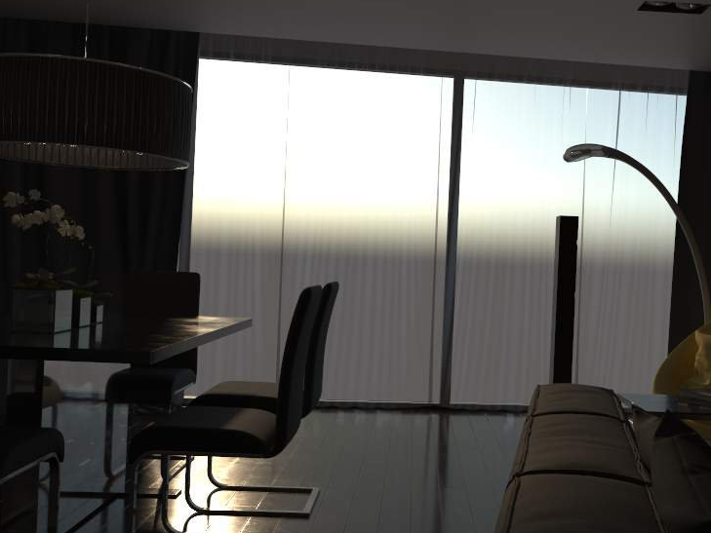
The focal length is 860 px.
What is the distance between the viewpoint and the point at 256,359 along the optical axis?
6.17 meters

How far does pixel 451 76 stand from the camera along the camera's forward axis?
6.21 metres

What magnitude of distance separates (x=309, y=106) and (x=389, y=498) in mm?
3252

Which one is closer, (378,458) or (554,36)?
(378,458)

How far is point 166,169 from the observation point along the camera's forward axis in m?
3.77

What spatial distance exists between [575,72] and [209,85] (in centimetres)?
266

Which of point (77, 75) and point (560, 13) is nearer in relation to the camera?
point (77, 75)

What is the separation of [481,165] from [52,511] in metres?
4.13

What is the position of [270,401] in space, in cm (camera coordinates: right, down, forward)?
(-34, 55, 357)

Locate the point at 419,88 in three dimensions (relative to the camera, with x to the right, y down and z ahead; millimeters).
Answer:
(470, -1296, 6216)

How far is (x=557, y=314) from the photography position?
322 cm

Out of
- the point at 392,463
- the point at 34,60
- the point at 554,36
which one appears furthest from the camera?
the point at 554,36

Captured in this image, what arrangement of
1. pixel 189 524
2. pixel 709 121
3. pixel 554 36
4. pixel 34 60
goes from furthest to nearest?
pixel 709 121 → pixel 554 36 → pixel 189 524 → pixel 34 60

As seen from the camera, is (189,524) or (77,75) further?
(189,524)

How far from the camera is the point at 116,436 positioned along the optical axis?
3800 mm

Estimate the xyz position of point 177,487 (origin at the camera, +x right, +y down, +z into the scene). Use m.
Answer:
(-0.80, 1.00, 3.99)

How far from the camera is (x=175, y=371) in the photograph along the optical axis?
4.24 m

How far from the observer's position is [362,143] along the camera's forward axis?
244 inches

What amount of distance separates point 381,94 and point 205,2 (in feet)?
5.13

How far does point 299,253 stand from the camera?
620 centimetres

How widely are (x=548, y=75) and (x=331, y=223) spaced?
1.94 m

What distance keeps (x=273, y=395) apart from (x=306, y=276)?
2583mm

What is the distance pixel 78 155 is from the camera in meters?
3.47
